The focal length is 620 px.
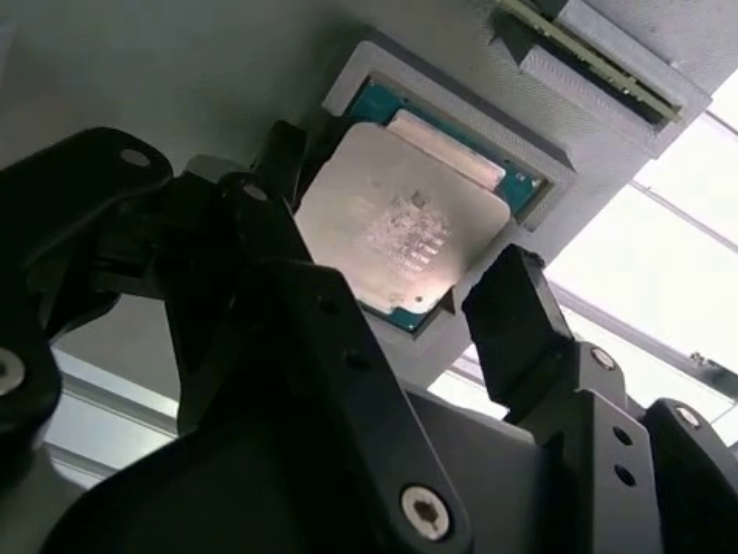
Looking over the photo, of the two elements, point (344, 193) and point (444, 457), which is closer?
point (444, 457)

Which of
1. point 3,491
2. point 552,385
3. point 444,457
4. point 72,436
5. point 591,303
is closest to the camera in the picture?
point 3,491

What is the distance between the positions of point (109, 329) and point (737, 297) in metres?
0.185

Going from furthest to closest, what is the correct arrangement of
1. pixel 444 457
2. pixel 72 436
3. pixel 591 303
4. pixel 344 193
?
pixel 72 436 → pixel 591 303 → pixel 344 193 → pixel 444 457

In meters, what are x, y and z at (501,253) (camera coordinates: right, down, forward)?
(0.031, -0.006, 0.145)

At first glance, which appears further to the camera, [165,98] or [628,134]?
[165,98]

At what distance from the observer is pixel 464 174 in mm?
137

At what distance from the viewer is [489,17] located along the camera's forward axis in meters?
0.128

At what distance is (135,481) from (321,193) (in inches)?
3.33

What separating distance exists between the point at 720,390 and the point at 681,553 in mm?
127

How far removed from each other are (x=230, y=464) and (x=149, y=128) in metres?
0.104

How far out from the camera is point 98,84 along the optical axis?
13.9 cm

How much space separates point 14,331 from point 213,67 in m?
0.090

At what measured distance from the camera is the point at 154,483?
0.062 m

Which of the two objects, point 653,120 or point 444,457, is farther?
point 653,120

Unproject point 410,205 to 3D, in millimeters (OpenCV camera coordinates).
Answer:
(9, -16, 137)

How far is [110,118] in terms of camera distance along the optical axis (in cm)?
14.4

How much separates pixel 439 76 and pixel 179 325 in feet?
0.249

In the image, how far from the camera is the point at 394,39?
0.132m

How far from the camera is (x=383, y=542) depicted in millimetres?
58

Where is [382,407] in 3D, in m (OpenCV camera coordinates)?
(0.002, 0.015, 0.073)

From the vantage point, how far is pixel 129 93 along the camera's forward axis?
0.461 feet

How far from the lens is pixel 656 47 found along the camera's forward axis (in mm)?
130
